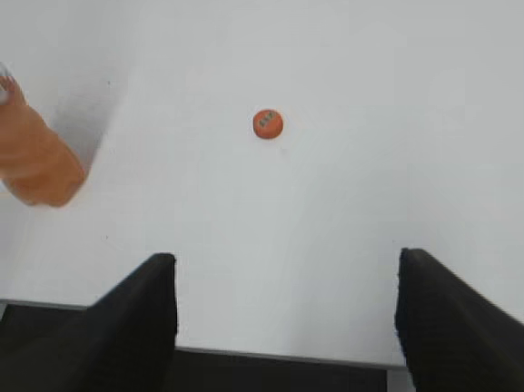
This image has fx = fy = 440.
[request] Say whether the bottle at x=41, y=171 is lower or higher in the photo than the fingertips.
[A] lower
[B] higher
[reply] B
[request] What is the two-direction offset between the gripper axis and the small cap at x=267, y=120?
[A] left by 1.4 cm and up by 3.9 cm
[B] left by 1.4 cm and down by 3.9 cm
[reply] B
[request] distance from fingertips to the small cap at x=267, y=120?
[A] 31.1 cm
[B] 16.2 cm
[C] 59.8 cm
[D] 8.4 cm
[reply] A
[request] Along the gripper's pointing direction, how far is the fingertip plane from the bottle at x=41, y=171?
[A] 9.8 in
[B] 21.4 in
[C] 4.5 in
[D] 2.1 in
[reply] A
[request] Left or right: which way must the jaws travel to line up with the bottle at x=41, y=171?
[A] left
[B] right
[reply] A
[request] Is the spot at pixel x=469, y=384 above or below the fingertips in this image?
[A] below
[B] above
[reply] A
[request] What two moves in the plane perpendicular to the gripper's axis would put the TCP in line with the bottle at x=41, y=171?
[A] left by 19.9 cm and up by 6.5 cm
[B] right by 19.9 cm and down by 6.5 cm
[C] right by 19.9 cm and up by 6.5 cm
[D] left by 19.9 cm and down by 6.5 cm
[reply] D
